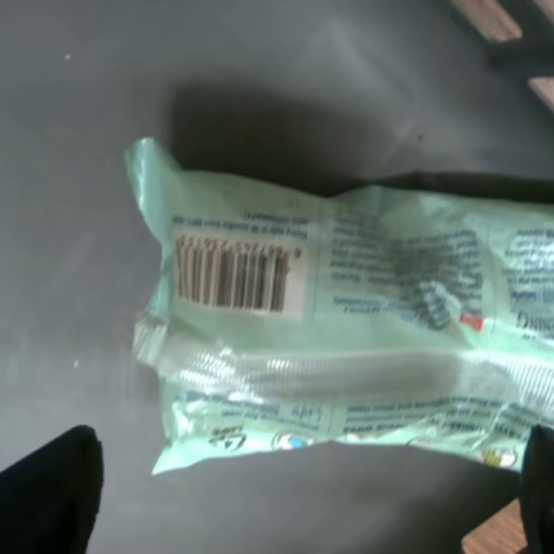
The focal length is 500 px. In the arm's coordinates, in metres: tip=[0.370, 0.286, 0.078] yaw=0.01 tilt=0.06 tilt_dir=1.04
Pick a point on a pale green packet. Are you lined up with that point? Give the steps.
Pale green packet: pixel (374, 316)
Where the gripper would land: (296, 400)
Offset right in the picture ≈ 0.016 m
Offset up in the picture ≈ 0.019 m
Picture right, in the arm's axes = (cos(yaw), sin(yaw)) = (cos(0.01), sin(0.01)) = (1.000, 0.010)
Picture up, in the arm's axes = (-sin(yaw), cos(yaw)) = (-0.010, 1.000)
Move = offset right · picture right + offset up · picture up = 0.016 · (1.000, 0.010) + 0.019 · (-0.010, 1.000) = (0.016, 0.019) m
Target = tip + move = (0.370, 0.286) + (0.016, 0.019) = (0.386, 0.305) m
Distance to move = √(0.016² + 0.019²) = 0.025 m
Lined up (within 0.02 m)? 0.025 ≥ 0.02, so no
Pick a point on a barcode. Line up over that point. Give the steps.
Barcode: pixel (231, 271)
Where the gripper would land: (296, 400)
Offset right in the picture ≈ -0.014 m
Offset up in the picture ≈ 0.029 m
Picture right, in the arm's axes = (cos(yaw), sin(yaw)) = (cos(0.01), sin(0.01)) = (1.000, 0.010)
Picture up, in the arm's axes = (-sin(yaw), cos(yaw)) = (-0.010, 1.000)
Move = offset right · picture right + offset up · picture up = -0.014 · (1.000, 0.010) + 0.029 · (-0.010, 1.000) = (-0.014, 0.029) m
Target = tip + move = (0.370, 0.286) + (-0.014, 0.029) = (0.356, 0.315) m
Distance to move = √((-0.014)² + 0.029²) = 0.032 m
Lined up already (within 0.02 m)? 0.032 ≥ 0.02, so no
